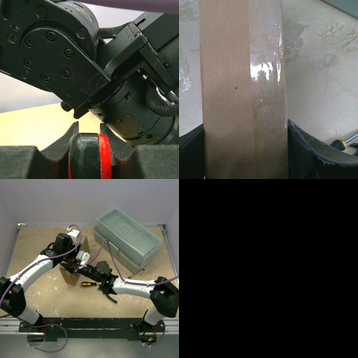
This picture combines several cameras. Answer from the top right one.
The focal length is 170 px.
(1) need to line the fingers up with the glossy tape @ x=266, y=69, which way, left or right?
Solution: In the photo, the glossy tape @ x=266, y=69 is found to the right of the gripper.
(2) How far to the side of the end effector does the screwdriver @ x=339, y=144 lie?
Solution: The sideways correction needed to align the end effector with the screwdriver @ x=339, y=144 is 0.154 meters to the right.
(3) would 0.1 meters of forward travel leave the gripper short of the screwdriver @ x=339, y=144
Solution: no
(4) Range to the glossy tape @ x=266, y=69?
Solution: Along the camera's viewing axis, the glossy tape @ x=266, y=69 is 0.114 meters out.
